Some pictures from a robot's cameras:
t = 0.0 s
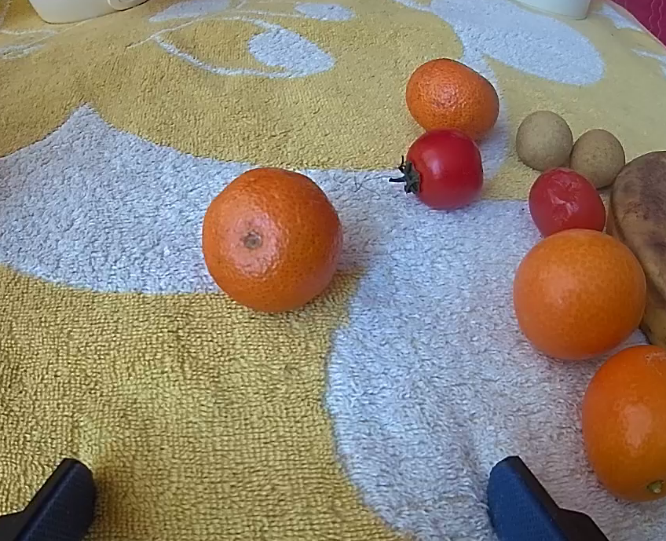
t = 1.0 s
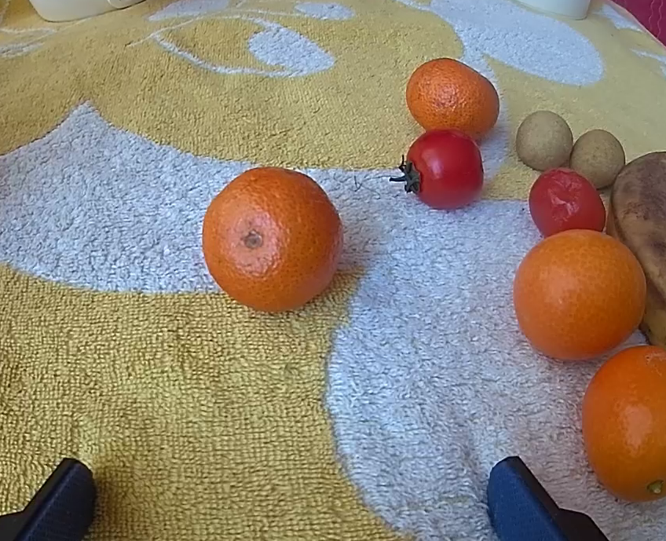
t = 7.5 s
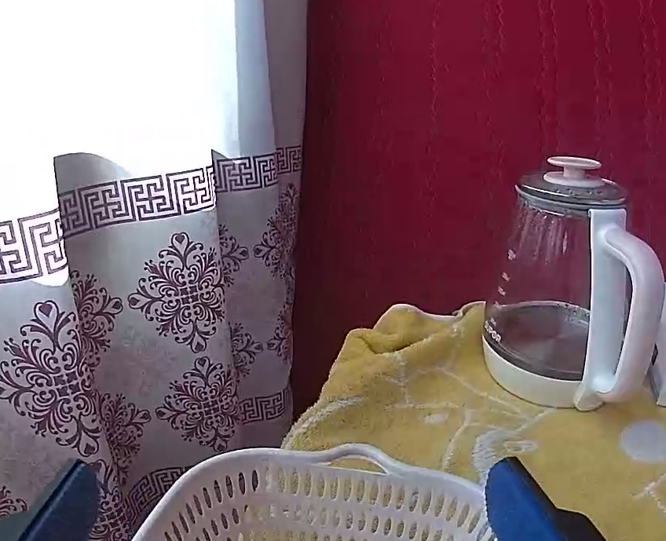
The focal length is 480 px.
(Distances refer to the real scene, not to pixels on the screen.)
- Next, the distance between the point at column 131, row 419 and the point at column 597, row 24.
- 1.003 metres
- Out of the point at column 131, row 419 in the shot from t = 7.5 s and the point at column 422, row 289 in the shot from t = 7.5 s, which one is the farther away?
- the point at column 422, row 289 in the shot from t = 7.5 s
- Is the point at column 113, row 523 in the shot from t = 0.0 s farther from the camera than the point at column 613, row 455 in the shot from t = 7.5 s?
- no
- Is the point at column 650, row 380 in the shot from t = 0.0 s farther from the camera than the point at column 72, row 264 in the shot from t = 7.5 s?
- no
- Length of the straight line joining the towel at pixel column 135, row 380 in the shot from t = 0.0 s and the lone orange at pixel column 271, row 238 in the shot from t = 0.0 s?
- 0.053 metres
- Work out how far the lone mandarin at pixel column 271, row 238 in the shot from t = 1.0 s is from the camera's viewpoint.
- 0.121 metres
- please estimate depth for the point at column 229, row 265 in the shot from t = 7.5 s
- 0.722 metres
